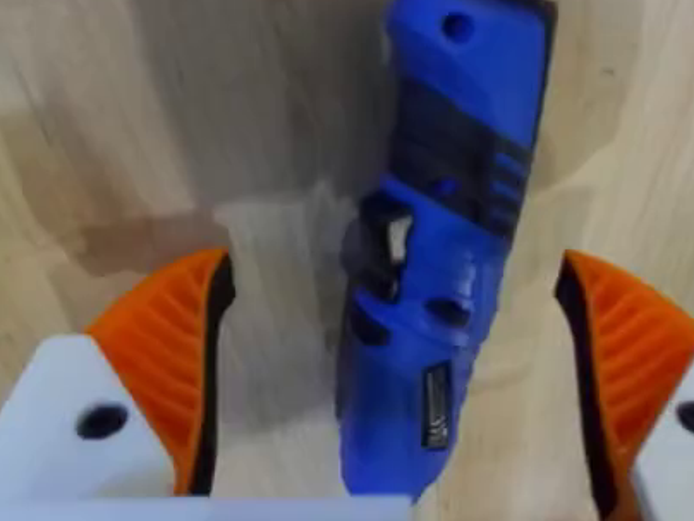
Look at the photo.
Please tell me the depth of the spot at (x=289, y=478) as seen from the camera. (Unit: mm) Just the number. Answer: 298
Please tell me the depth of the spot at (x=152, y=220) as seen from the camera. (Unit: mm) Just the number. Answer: 200
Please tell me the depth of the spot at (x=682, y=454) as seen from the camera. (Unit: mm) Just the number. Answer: 120
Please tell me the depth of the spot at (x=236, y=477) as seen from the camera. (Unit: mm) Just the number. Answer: 287
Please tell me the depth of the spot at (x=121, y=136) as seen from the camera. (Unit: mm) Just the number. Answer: 182
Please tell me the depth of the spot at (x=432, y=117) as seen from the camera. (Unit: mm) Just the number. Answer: 162
